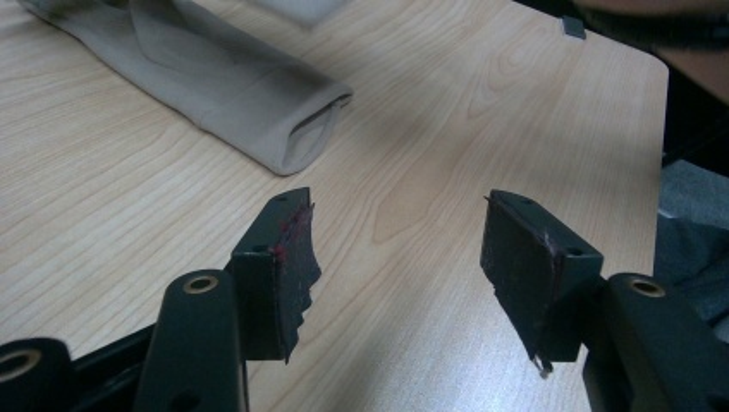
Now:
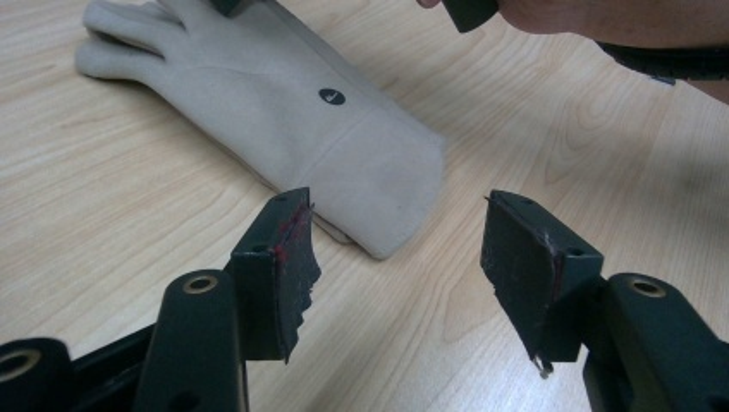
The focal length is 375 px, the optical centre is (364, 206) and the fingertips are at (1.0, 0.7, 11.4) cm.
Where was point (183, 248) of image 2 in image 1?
[124, 179]
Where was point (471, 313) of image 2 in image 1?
[399, 219]
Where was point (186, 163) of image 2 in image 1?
[125, 111]
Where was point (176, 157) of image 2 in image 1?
[114, 106]
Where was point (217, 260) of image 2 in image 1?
[158, 188]
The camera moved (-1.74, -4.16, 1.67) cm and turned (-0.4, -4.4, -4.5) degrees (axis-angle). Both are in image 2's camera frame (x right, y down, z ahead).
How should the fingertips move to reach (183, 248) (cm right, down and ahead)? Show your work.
Same point in image 1: (124, 179)
Lens distortion: small
Corrected for the turn = (124, 179) rotated by (0.4, 4.4, 4.5) degrees = (165, 161)
Disparity in y = 161 - 248 = -87 px
Pixels from centre = 161 - 206 = -45 px
Depth = (focal length * move down - pixels from centre * move ahead) / disparity = (375 * (-4.16) - (-45) * 1.67) / (-87) = (-1560 - (-75.15)) / (-87) = -1484.85 / (-87) = 17.1 cm
Right of the camera = (x - centre x) * depth / focal length = (183 - 364) * 17.1 / 375 = -8.3 cm
Down from the camera = (y - centre y) * depth / focal length = (248 - 206) * 17.1 / 375 = 1.9 cm
From the fingertips = (right, down, depth) - fingertips = (-8.3, 1.9, 17.1) - (1.0, 0.7, 11.4) = (-9.3, 1.2, 5.7) cm
Between the fingers? no
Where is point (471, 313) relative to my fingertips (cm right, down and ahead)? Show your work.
Same point in image 1: (399, 219)
Lens distortion: small
Corrected for the turn = (399, 219) rotated by (0.4, 4.4, 4.5) degrees = (427, 220)
Disparity in y = 220 - 313 = -93 px
Pixels from centre = 220 - 206 = 14 px
Depth = (focal length * move down - pixels from centre * move ahead) / disparity = (375 * (-4.16) - 14 * 1.67) / (-93) = (-1560 - 23.38) / (-93) = -1583.38 / (-93) = 17.0 cm
Right of the camera = (x - centre x) * depth / focal length = (471 - 364) * 17.0 / 375 = 4.9 cm
Down from the camera = (y - centre y) * depth / focal length = (313 - 206) * 17.0 / 375 = 4.9 cm
From the fingertips = (right, down, depth) - fingertips = (4.9, 4.9, 17.0) - (1.0, 0.7, 11.4) = (3.9, 4.2, 5.6) cm
Between the fingers? no
